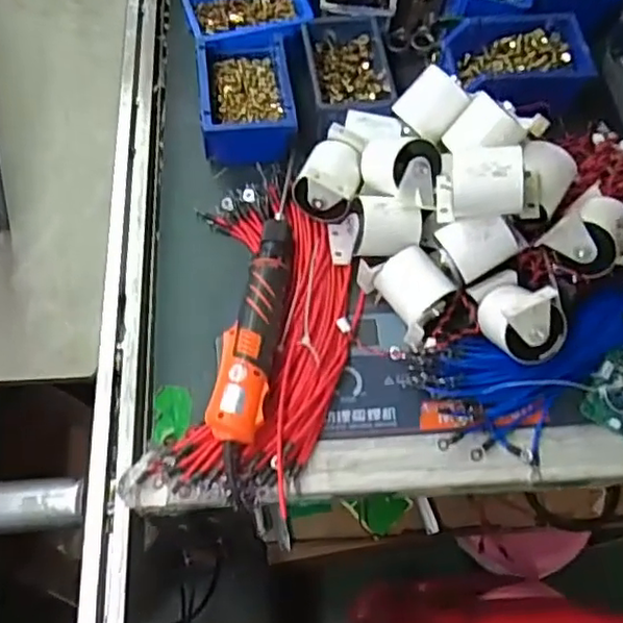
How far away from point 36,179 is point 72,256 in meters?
0.117

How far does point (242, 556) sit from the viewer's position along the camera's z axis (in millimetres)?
1239

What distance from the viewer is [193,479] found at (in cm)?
58.9

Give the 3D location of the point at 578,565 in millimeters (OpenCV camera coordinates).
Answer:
(479, 455, 1178)

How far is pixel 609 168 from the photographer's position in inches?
27.05

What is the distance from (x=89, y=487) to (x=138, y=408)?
0.085 m

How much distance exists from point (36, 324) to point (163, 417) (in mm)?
183

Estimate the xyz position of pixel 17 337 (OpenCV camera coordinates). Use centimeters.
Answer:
(-30.3, 2.6, 67.6)

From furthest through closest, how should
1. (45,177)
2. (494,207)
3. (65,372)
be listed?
(45,177)
(65,372)
(494,207)

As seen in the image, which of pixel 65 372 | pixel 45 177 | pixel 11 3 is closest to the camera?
pixel 65 372

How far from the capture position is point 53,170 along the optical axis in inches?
30.38

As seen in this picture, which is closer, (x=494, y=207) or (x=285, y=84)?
(x=494, y=207)

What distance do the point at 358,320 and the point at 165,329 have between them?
19.6 centimetres

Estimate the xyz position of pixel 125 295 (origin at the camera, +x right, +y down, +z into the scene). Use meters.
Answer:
(-0.200, -0.017, 0.708)

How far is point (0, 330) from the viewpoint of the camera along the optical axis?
0.677 metres

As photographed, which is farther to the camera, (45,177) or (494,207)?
(45,177)

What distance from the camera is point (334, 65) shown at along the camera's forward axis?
0.811 m

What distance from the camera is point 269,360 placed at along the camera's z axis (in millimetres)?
610

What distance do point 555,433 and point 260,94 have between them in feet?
1.589

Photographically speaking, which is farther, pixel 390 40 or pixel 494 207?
pixel 390 40

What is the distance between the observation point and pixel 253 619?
120.8cm

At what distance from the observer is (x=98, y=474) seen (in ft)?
2.045

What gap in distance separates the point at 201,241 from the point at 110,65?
1.024ft
